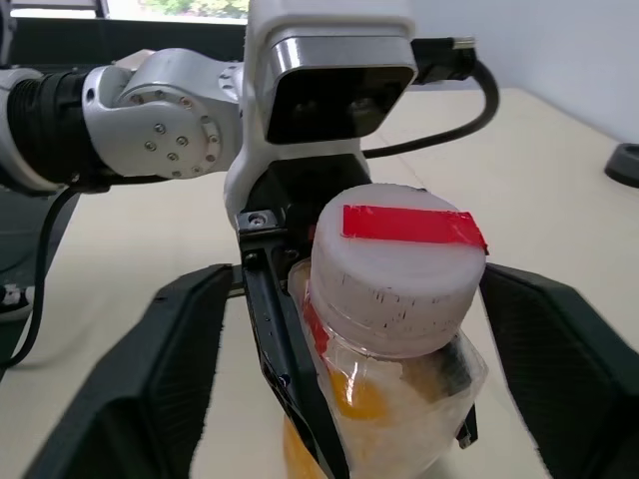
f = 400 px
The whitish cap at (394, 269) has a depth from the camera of 8.7 centimeters.
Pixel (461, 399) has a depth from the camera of 10.6 centimeters.
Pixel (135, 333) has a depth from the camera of 6.7 centimeters.
